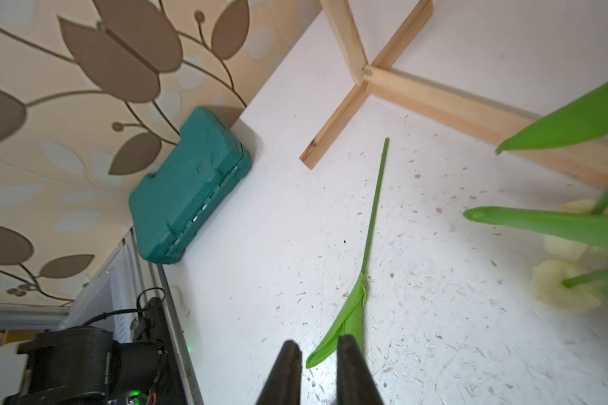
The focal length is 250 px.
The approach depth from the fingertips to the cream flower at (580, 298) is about 0.073 m.
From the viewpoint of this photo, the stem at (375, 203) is 0.293 m away.
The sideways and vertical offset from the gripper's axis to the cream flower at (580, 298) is 0.193 m right and 0.043 m down.
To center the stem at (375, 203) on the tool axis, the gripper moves 0.071 m right and 0.032 m down.
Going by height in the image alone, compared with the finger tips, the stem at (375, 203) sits higher.
